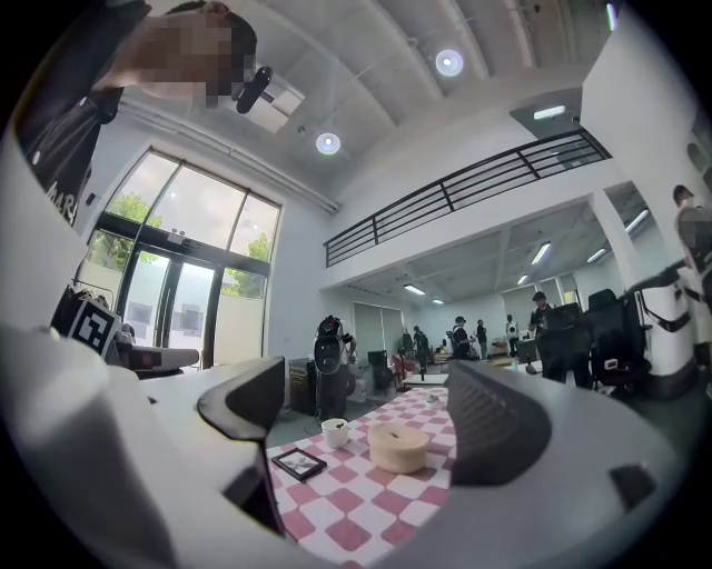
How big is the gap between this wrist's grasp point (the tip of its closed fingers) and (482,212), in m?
2.697

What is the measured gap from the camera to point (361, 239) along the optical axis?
3.671 meters

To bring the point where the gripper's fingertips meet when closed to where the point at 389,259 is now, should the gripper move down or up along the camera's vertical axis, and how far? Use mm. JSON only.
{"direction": "up", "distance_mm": 394}

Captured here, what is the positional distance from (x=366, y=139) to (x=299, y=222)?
2930 mm

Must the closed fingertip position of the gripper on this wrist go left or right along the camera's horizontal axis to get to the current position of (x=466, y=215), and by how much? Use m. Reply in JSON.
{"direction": "right", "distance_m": 1.514}

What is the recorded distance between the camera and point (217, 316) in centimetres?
233.1

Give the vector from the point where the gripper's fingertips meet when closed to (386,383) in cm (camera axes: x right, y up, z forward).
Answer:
(64.7, -276.4, 391.2)

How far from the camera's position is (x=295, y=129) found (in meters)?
3.203

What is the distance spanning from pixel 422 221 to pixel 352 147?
3.188 m

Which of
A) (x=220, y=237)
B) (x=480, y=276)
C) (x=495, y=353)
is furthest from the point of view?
(x=495, y=353)

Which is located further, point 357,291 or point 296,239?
point 357,291

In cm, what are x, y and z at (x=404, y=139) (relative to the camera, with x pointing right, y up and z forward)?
(103.2, 347.1, 335.8)

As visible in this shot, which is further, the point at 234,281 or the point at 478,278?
the point at 478,278

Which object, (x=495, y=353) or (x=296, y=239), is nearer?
(x=296, y=239)

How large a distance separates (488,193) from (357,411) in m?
4.119

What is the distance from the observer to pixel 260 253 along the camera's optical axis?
330.9cm

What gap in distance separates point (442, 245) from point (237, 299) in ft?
12.006

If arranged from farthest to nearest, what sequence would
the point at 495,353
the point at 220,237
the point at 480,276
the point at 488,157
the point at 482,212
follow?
the point at 495,353
the point at 480,276
the point at 220,237
the point at 488,157
the point at 482,212

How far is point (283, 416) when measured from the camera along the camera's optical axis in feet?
6.396

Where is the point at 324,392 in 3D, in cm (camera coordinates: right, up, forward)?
(-45.9, -136.3, 174.2)

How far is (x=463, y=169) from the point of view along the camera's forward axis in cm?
234.3

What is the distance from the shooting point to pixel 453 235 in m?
2.207

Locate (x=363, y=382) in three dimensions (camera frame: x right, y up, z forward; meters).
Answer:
(0.010, -1.986, 2.886)

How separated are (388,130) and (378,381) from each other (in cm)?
670.6

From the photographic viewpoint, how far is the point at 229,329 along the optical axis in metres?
2.431

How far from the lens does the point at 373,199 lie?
12.301ft

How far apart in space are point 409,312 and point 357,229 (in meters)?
4.955
